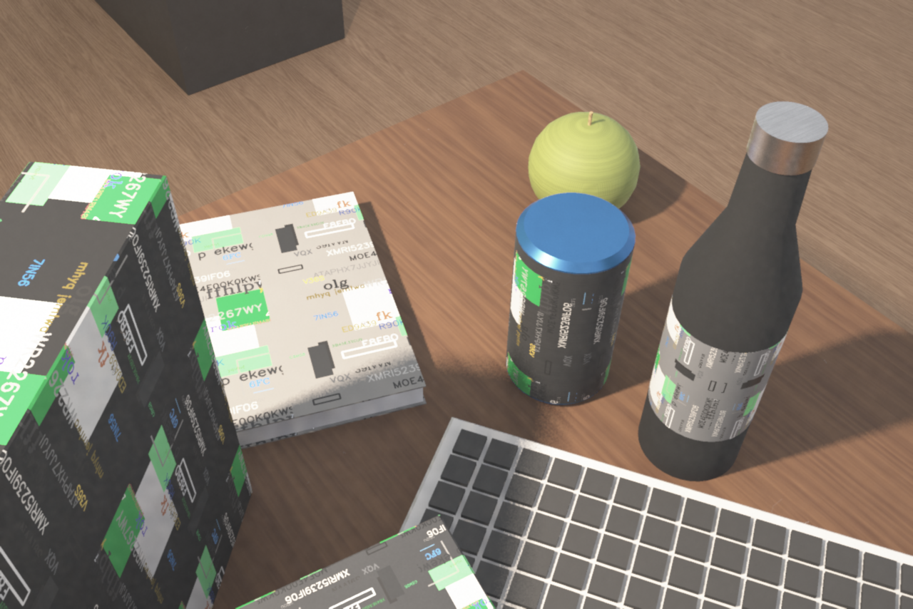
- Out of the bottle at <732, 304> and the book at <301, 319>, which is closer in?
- the bottle
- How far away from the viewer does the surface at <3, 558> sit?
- around 0.279 meters
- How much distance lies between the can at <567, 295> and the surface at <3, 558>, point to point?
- around 0.309 meters
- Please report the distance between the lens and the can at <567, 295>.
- around 0.503 meters
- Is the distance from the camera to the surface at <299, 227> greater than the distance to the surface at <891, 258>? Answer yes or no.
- no
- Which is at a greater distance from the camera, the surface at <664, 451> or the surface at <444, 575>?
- the surface at <664, 451>
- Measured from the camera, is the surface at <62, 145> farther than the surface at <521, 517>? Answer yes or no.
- yes
